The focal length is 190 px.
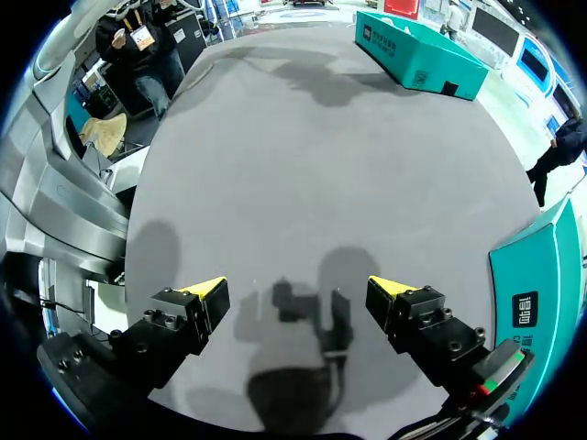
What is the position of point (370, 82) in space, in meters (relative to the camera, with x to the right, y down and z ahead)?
(0.170, -0.302, 0.360)

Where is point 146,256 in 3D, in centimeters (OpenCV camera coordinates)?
(-24.7, 7.4, 24.0)

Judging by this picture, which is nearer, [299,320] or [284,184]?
[299,320]

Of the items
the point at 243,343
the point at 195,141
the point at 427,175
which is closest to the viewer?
the point at 243,343

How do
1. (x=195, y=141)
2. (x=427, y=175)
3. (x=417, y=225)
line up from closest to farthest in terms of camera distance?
(x=417, y=225), (x=427, y=175), (x=195, y=141)

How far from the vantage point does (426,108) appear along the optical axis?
319mm

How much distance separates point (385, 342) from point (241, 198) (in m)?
0.27

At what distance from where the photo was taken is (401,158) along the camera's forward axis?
0.889 feet

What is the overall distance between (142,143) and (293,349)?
2.28 metres

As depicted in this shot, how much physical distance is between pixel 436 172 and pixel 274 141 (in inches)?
10.77

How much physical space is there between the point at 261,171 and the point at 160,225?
0.628 ft

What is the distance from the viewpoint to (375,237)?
0.23m

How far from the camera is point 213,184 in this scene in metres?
0.28

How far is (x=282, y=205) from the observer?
0.26 metres

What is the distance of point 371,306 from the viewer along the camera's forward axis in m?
0.10

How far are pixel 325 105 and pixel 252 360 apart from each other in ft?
1.39

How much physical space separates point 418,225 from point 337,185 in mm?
128

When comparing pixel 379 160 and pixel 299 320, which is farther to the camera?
pixel 379 160

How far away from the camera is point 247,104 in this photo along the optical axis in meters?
0.35

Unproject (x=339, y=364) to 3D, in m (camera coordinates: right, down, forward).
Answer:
(0.050, 0.181, 0.171)

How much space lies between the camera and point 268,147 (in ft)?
0.97

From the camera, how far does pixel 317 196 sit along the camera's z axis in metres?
0.26

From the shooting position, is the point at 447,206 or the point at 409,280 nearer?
the point at 409,280
